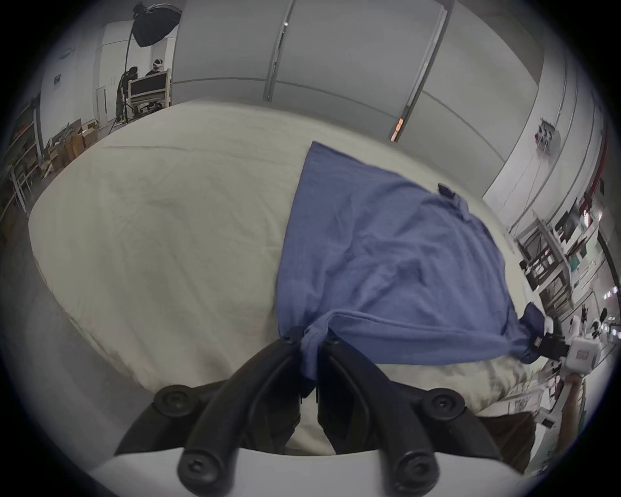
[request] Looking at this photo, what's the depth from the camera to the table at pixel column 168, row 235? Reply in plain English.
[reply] Approximately 16.6 cm.
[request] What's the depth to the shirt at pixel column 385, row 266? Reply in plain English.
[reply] About 19.5 cm.
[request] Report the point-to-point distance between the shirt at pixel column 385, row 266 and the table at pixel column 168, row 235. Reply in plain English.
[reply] Around 24.8 cm.
